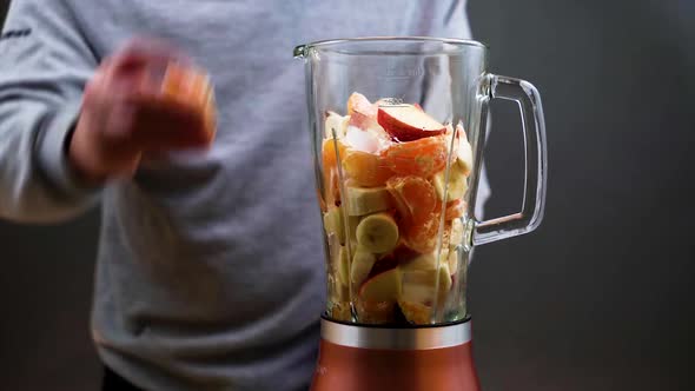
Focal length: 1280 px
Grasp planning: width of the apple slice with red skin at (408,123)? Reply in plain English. 2.7cm, roughly.
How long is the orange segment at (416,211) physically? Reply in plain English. Approximately 5.7cm.
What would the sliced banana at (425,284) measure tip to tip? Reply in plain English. I'd guess 3.9cm.
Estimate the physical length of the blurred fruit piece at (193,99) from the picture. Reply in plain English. Somewhere around 6.1cm.
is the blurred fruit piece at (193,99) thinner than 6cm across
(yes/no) yes
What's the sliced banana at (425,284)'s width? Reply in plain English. 2.7cm
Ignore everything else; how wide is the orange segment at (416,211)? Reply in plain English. 3.0cm wide.
